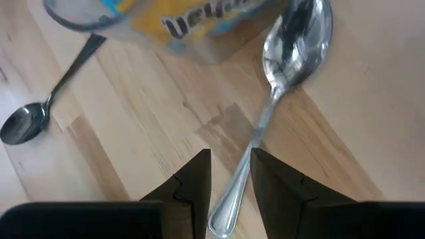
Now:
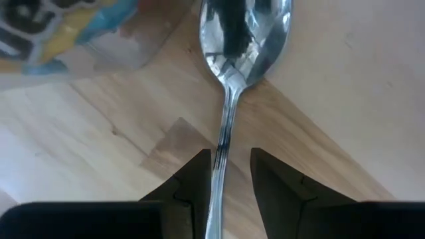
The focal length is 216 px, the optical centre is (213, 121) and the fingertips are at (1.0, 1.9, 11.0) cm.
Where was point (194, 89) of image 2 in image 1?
[249, 84]
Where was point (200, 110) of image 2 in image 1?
[250, 100]
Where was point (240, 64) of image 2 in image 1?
[287, 71]
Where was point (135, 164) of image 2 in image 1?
[192, 130]
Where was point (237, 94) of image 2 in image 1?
[279, 93]
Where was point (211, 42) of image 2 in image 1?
[271, 52]
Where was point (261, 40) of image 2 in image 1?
[305, 57]
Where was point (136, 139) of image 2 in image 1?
[198, 112]
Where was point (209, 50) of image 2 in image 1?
[268, 57]
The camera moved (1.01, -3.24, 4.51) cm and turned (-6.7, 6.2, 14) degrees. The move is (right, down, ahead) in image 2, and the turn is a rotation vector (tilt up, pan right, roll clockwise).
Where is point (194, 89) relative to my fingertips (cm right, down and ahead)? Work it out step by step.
In image 1: (249, 84)
Lens distortion: small
With the camera's turn undone = (249, 84) rotated by (6.7, -6.2, -14) degrees = (213, 53)
Disparity in y = 53 - 89 = -36 px
Pixels from centre = 53 - 121 = -68 px
Depth = (focal length * move down - pixels from centre * move ahead) / disparity = (216 * (-3.24) - (-68) * 4.51) / (-36) = (-699.84 - (-306.68)) / (-36) = -393.16 / (-36) = 10.9 cm
Right of the camera = (x - centre x) * depth / focal length = (194 - 213) * 10.9 / 216 = -1.0 cm
Down from the camera = (y - centre y) * depth / focal length = (89 - 121) * 10.9 / 216 = -1.6 cm
Offset = (right, down, depth) - fingertips = (-1.0, -1.6, 10.9) - (1.0, 1.9, 11.0) = (-2.0, -3.5, -0.1) cm
Would closing now pinch that exact spot? no
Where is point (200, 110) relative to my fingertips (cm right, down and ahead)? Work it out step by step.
In image 1: (250, 100)
Lens distortion: small
With the camera's turn undone = (250, 100) rotated by (6.7, -6.2, -14) degrees = (218, 69)
Disparity in y = 69 - 110 = -41 px
Pixels from centre = 69 - 121 = -52 px
Depth = (focal length * move down - pixels from centre * move ahead) / disparity = (216 * (-3.24) - (-52) * 4.51) / (-41) = (-699.84 - (-234.52)) / (-41) = -465.32 / (-41) = 11.3 cm
Right of the camera = (x - centre x) * depth / focal length = (200 - 213) * 11.3 / 216 = -0.7 cm
Down from the camera = (y - centre y) * depth / focal length = (110 - 121) * 11.3 / 216 = -0.6 cm
Offset = (right, down, depth) - fingertips = (-0.7, -0.6, 11.3) - (1.0, 1.9, 11.0) = (-1.7, -2.5, 0.3) cm
Would closing now pinch that exact spot? no
